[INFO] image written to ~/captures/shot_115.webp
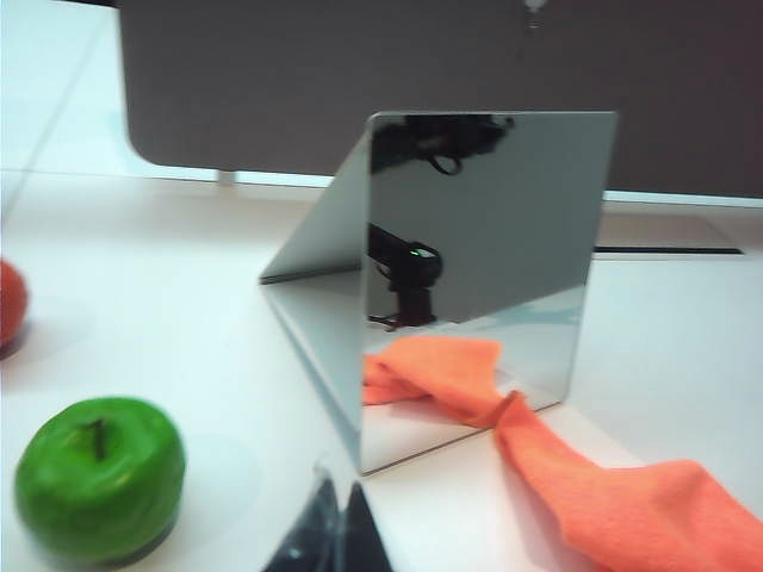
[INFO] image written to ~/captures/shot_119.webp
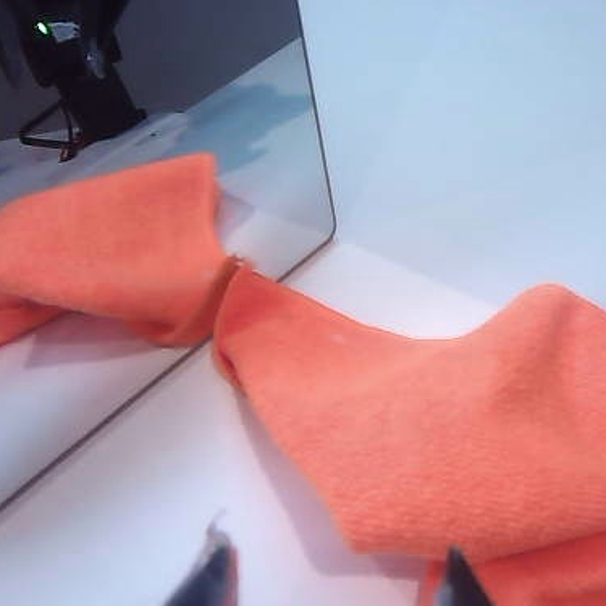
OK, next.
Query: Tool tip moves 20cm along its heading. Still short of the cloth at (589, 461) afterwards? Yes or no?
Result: No
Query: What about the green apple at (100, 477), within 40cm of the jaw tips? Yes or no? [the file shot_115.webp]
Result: Yes
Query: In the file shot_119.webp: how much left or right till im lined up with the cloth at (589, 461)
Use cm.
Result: Looks like 6.8cm right.
